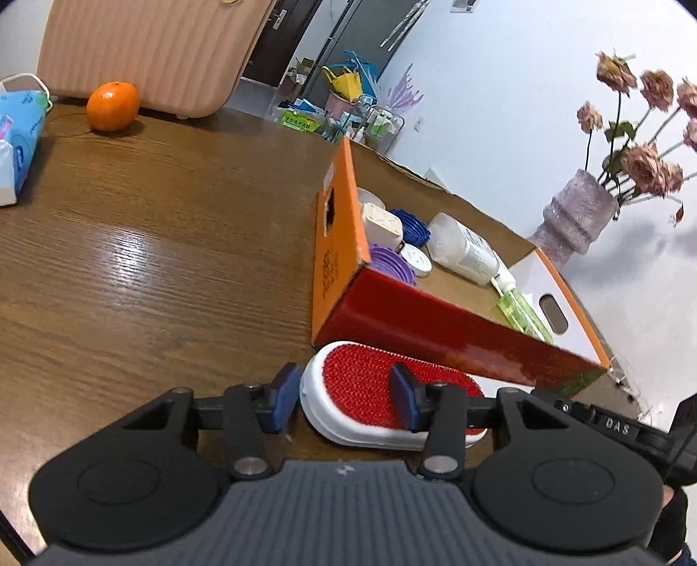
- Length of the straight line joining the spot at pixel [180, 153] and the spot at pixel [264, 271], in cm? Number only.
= 18.0
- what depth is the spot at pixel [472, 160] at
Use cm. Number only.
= 124.7
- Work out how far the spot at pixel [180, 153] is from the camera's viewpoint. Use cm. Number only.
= 28.5
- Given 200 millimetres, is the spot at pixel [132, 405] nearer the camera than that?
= yes
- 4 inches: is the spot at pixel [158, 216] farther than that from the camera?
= yes
